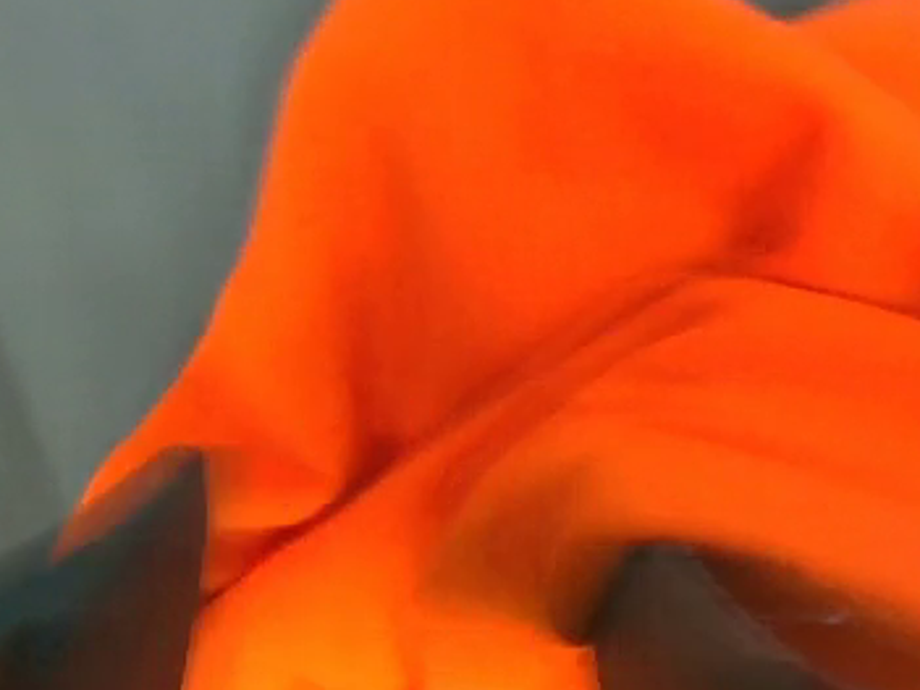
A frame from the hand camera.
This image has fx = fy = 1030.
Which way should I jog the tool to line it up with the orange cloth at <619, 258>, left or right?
right
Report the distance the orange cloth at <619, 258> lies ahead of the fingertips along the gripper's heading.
about 3.5 cm
